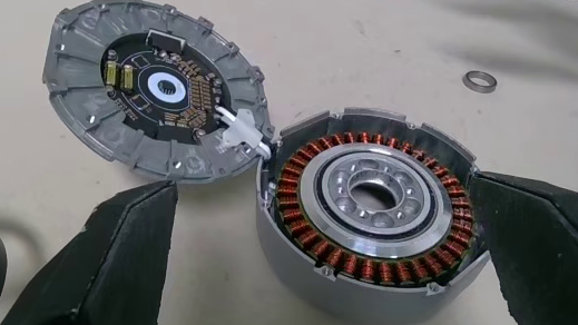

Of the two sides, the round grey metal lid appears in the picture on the left.
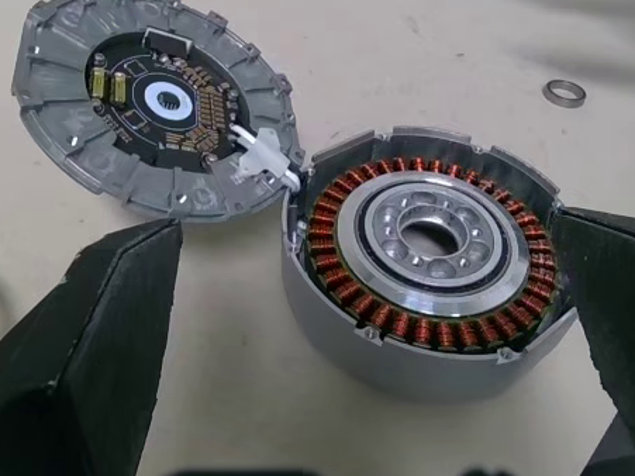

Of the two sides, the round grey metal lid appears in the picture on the left.
